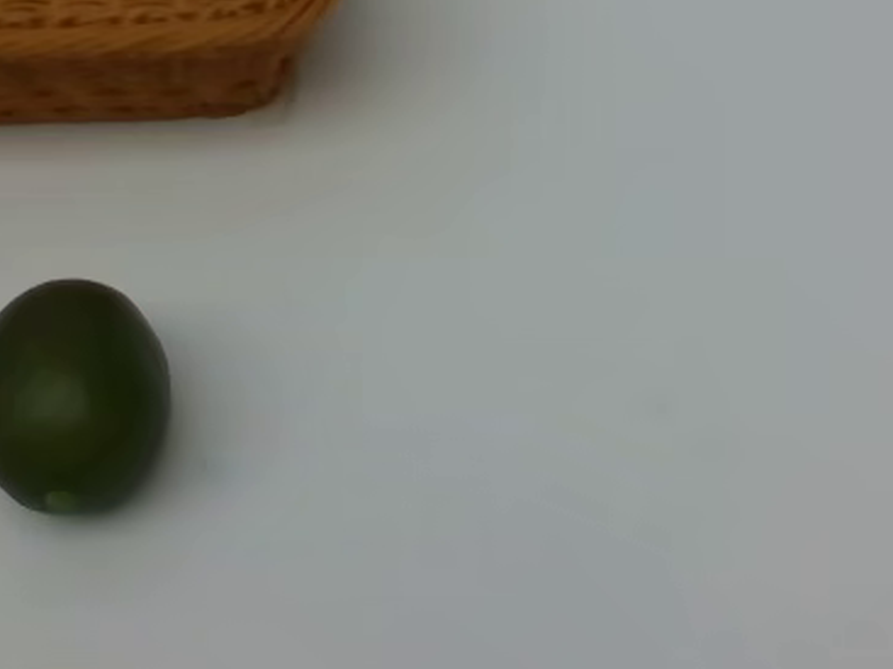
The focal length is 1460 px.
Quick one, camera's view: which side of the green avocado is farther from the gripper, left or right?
left
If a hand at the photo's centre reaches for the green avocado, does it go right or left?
left
